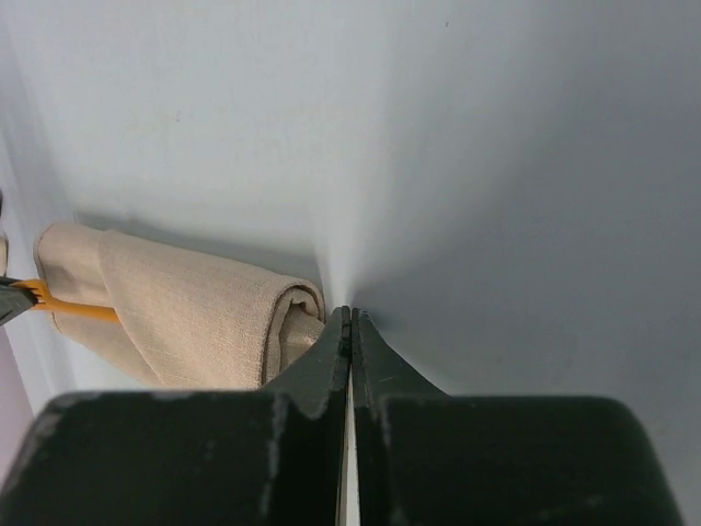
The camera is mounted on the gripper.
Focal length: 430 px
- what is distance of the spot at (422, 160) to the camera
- 4.9 in
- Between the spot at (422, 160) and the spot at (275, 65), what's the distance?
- 2.8 in
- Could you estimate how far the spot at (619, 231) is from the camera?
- 3.8 in
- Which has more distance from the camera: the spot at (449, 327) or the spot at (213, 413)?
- the spot at (449, 327)
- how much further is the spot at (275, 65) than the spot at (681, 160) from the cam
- 2.7 in
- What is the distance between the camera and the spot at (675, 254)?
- 3.6 in
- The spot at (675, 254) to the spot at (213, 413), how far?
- 4.0 in
